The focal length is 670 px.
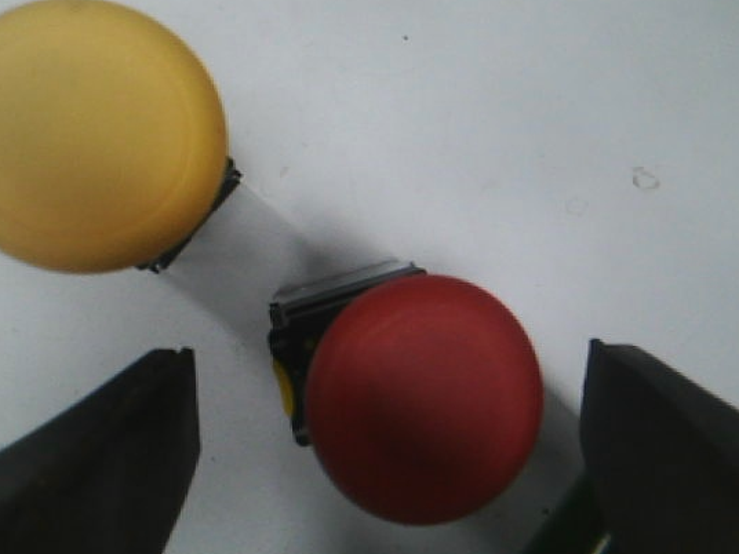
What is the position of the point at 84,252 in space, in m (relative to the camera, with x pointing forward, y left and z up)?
(0.095, 0.039, 0.003)

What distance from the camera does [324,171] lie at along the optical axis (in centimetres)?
17.5

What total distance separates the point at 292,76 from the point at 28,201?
9.4cm

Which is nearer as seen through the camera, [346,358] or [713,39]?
[346,358]

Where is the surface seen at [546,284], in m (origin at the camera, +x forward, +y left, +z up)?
(0.191, -0.050, -0.002)

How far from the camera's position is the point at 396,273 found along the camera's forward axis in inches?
6.76

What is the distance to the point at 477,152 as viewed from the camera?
0.18 metres

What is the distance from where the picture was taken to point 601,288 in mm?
195

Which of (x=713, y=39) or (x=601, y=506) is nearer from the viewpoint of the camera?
(x=601, y=506)

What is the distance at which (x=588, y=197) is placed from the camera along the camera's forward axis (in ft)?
0.63

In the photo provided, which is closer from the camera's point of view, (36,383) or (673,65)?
(36,383)

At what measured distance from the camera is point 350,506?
0.18 meters

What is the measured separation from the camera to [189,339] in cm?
17.1

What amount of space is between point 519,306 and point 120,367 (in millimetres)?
105

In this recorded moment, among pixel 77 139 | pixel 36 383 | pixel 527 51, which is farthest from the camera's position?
pixel 527 51

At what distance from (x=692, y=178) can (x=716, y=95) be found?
26 millimetres

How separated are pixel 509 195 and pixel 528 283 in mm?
25

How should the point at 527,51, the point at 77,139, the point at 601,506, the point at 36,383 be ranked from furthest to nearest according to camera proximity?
1. the point at 527,51
2. the point at 36,383
3. the point at 601,506
4. the point at 77,139

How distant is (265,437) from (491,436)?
0.275 feet

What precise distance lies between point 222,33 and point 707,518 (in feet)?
0.48

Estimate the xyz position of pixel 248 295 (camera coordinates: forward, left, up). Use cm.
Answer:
(17.3, 3.1, -0.5)

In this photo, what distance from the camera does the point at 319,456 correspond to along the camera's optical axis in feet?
0.35

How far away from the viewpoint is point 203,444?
17.3cm
